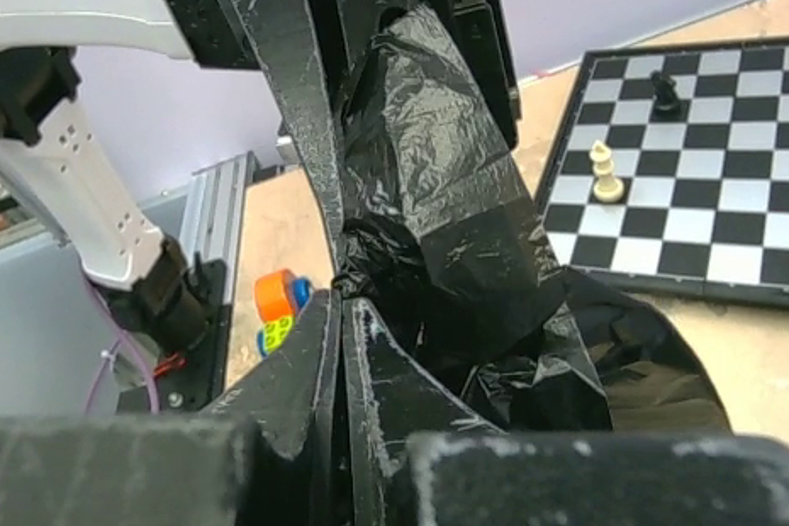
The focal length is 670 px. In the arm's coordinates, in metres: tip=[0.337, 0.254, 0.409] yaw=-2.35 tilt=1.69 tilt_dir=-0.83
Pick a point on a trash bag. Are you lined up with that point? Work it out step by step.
Trash bag: pixel (443, 238)
Going straight down, the gripper lands: below the image
Offset right in the image ≈ 0.025 m
Offset up in the image ≈ 0.009 m
Image right, in the arm's axes = (cos(yaw), sin(yaw)) = (cos(-2.35), sin(-2.35)) = (-0.703, -0.711)
Image up, in the arm's axes = (-sin(yaw), cos(yaw)) = (0.711, -0.703)
Move = offset right × image right + offset up × image up = 0.025 × (-0.703, -0.711) + 0.009 × (0.711, -0.703) = (-0.011, -0.024) m
Goal = tip + move = (0.337, 0.254) + (-0.011, -0.024) = (0.326, 0.230) m
Length of the move = √((-0.011)² + (-0.024)²) = 0.026 m
Lined up (within 0.02 m)? 0.026 ≥ 0.02, so no
